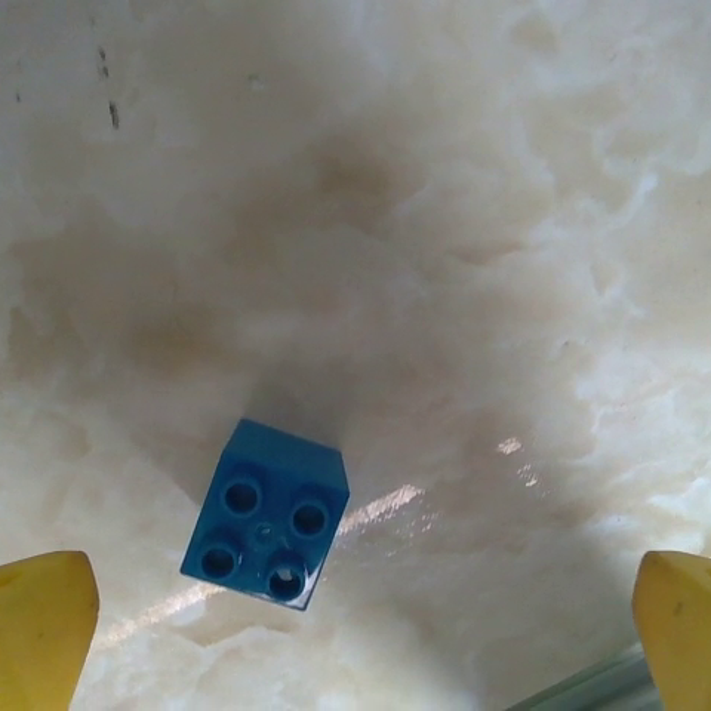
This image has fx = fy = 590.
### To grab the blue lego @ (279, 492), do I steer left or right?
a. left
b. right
a. left

